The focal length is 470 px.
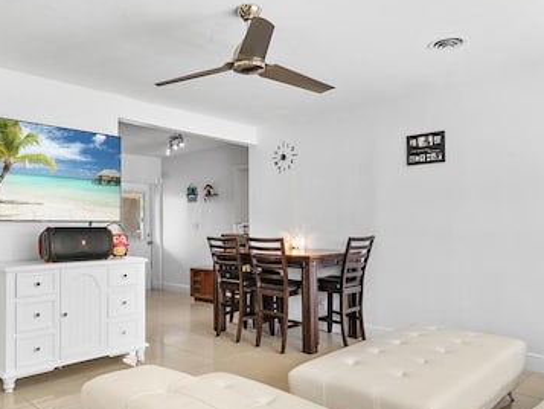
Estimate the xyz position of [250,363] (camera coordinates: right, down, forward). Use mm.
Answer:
(-183, 1298, 3819)

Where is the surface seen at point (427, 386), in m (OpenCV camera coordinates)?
(0.70, 0.82, 2.17)

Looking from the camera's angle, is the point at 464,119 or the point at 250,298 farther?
the point at 250,298

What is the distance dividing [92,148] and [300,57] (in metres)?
1.89

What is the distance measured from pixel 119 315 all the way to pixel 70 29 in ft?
7.05

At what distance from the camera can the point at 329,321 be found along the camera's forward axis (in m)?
4.59

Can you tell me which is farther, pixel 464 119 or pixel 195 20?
pixel 464 119

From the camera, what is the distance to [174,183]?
8.11 metres

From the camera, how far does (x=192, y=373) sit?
3499 mm

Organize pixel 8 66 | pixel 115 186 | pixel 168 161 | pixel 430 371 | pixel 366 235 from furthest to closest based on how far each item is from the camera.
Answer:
pixel 168 161 > pixel 366 235 > pixel 115 186 > pixel 8 66 > pixel 430 371

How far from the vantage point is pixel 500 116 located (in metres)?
4.00

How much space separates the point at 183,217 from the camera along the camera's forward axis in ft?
25.9

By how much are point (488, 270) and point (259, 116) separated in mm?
2738

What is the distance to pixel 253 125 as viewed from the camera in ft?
18.7

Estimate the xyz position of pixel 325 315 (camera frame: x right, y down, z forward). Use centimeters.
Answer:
(56, 119, 511)

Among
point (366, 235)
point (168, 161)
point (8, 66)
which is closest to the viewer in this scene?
point (8, 66)

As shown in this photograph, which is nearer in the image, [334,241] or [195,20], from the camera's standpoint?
[195,20]

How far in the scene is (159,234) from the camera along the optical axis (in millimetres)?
8117

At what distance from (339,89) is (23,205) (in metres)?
2.80

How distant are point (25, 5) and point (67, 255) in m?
1.77

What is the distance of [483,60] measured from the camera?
3.58 m

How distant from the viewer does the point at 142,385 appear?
3.80 ft

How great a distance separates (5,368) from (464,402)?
280 centimetres
